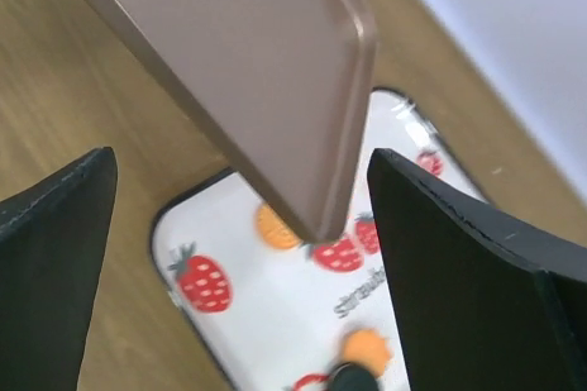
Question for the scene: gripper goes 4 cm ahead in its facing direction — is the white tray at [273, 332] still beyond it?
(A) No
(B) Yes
(B)
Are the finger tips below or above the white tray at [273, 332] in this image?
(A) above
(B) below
(A)
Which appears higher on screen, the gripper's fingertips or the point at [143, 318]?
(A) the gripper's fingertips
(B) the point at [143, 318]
(A)
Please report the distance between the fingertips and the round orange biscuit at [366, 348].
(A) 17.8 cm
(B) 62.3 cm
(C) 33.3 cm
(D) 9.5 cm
(C)
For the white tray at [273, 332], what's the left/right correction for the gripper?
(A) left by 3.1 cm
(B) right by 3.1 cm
(B)
